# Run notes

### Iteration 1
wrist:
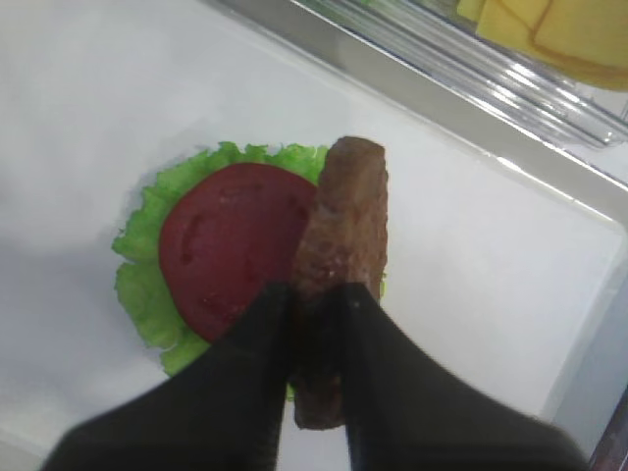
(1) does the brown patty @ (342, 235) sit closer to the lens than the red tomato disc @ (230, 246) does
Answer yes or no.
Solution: yes

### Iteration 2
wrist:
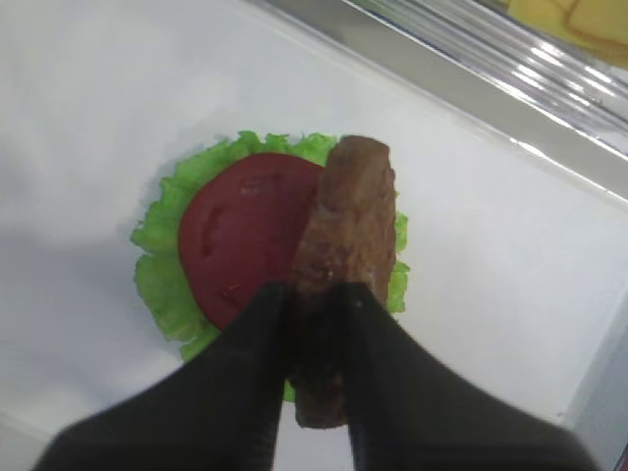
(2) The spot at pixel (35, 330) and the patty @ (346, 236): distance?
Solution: 18 cm
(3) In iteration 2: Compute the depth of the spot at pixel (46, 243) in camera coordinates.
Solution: 22 cm
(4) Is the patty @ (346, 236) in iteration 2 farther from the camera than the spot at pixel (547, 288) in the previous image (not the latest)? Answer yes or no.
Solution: no
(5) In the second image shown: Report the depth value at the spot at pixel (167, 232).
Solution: 21 cm
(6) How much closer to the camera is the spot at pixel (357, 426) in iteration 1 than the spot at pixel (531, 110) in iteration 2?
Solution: 13 cm
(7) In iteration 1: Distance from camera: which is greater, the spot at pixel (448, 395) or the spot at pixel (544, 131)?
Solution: the spot at pixel (544, 131)
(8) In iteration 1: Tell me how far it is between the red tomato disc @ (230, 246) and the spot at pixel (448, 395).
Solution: 15 cm
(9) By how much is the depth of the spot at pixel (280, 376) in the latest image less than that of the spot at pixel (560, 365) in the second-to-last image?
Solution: 15 cm
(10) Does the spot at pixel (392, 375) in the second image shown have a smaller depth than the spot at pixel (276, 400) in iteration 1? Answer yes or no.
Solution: yes
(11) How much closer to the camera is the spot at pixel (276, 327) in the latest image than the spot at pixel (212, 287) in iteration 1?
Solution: 11 cm
